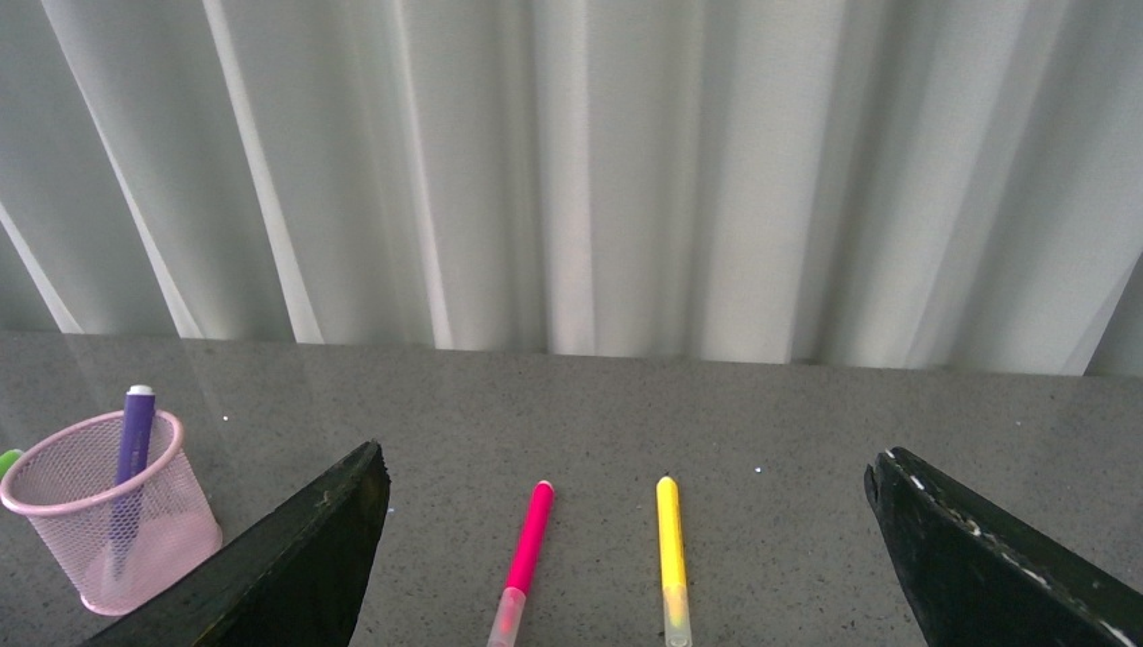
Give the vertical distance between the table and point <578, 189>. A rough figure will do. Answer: 19 cm
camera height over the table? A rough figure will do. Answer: 32 cm
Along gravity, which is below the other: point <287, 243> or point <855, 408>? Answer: point <855, 408>
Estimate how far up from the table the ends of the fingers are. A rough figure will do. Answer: 26 cm
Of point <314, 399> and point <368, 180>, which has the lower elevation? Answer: point <314, 399>
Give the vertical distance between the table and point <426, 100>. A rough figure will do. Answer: 27 cm
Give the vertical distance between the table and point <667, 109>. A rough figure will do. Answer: 25 cm
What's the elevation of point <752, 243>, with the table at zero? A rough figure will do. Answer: 13 cm
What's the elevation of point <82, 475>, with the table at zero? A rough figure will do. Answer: 8 cm
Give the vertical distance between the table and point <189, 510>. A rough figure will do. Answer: 5 cm
